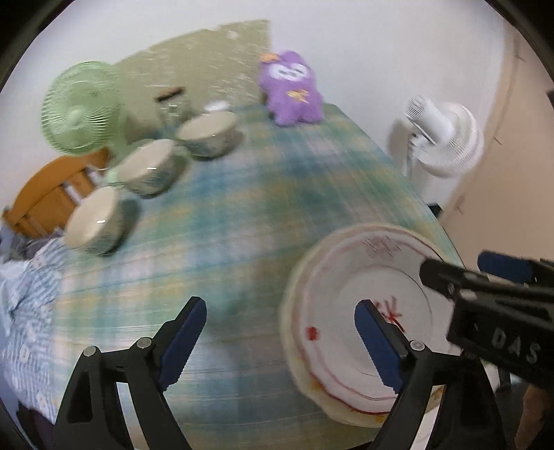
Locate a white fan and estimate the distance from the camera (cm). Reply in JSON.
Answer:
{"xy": [443, 138], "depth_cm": 45.2}

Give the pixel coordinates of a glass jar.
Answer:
[171,103]

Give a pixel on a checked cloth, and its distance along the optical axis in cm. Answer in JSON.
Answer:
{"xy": [242, 207], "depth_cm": 30.4}

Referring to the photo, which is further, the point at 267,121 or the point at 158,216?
the point at 267,121

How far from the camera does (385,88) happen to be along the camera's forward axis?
50.0cm

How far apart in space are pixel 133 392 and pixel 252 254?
0.22m

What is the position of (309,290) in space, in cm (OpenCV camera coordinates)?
(2.5, 4.1, 17.2)

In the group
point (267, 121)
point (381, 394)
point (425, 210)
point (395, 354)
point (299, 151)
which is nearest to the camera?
point (395, 354)

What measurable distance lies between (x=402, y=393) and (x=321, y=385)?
0.10m

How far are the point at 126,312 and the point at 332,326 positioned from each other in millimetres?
256

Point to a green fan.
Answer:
(78, 107)

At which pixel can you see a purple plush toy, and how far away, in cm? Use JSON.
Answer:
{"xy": [293, 88], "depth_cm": 39.0}

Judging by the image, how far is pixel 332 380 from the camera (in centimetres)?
13.0

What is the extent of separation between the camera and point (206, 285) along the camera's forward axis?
238 millimetres

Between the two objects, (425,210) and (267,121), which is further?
(267,121)

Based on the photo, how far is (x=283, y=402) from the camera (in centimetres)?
16.2

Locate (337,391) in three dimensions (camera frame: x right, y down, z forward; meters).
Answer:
(0.043, 0.111, 0.125)

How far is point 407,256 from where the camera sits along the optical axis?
0.640 ft

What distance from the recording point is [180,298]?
0.23 m

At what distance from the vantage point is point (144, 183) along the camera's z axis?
28.5cm

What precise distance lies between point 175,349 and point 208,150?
353 millimetres

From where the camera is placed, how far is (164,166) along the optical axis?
11.59 inches
